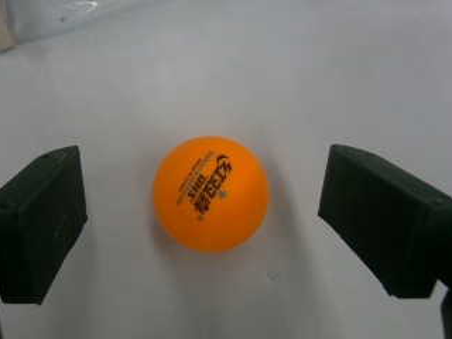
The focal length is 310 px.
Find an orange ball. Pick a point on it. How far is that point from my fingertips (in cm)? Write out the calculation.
Where the fingertips would meet: pixel (206, 187), depth ≈ 11.2 cm
Orange ball: pixel (209, 184), depth ≈ 9.0 cm
Ahead = object depth - fingertip depth = 9.0 - 11.2 = -2.2 cm
Right of the fingertips ≈ -0.1 cm
Down from the fingertips ≈ -0.2 cm
Straight-line distance = √(ahead² + right² + down²) = √((-2.2)² + (-0.1)² + (-0.2)²) = 2.2 cm
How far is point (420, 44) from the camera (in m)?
0.140
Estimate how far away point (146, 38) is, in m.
0.143
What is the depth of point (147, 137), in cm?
13.4
